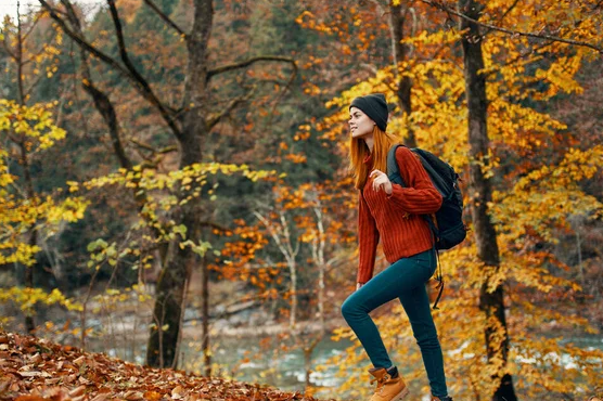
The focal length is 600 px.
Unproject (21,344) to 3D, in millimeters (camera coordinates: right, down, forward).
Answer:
(-2147, 1100, 4557)

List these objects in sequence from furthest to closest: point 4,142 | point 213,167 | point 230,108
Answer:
point 4,142 → point 230,108 → point 213,167

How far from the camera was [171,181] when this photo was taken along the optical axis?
8214 millimetres

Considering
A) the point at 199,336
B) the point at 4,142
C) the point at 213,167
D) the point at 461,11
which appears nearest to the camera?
the point at 461,11

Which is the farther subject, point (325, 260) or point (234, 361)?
point (325, 260)

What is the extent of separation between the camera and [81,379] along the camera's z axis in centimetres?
363

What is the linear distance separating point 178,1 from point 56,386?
128 feet

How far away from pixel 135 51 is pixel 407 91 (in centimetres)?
2352

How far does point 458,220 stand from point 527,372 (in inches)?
206

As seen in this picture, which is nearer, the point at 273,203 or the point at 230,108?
the point at 230,108

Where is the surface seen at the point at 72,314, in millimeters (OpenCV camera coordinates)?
(-12379, 6174, 32156)

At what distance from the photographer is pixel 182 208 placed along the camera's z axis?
946cm

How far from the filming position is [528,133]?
10495 millimetres

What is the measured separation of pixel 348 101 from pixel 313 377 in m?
11.0

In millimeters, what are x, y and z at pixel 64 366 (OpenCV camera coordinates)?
(-1636, 1149, 4110)

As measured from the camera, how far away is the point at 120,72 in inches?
361

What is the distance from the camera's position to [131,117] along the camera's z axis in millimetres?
32753

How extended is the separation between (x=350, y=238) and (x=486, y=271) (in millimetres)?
6088

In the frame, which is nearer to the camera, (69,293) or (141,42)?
(141,42)

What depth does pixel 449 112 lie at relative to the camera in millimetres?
9758

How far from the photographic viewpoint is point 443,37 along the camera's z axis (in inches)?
355

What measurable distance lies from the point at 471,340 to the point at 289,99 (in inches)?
913

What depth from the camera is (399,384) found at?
3928 millimetres
